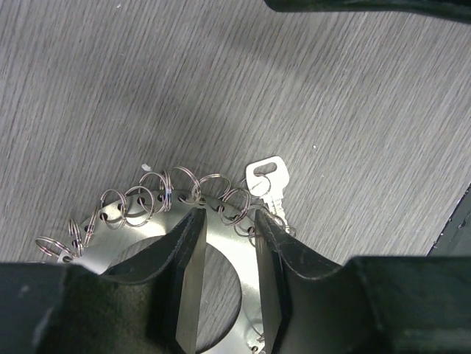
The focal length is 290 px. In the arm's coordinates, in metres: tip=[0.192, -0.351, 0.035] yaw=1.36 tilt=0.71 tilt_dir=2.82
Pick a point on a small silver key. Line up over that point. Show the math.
Small silver key: at (267, 179)
Going straight down, the gripper lands at: (226, 203)
Error right in the picture ~ 0.024 m
Error up in the picture ~ 0.014 m
Picture right, in the arm's axes = (cos(yaw), sin(yaw)) = (cos(1.36), sin(1.36)) = (0.209, 0.978)
Picture up, in the arm's axes = (-sin(yaw), cos(yaw)) = (-0.978, 0.209)
Move = error right * picture right + error up * picture up = 0.024 * (0.209, 0.978) + 0.014 * (-0.978, 0.209) = (-0.009, 0.026) m
Goal = tip + move = (0.192, -0.351) + (-0.009, 0.026) = (0.183, -0.325) m
Length of the move = sqrt((-0.009)**2 + 0.026**2) = 0.028 m
Lined up before moving (within 0.02 m)? 0.028 >= 0.02, so no
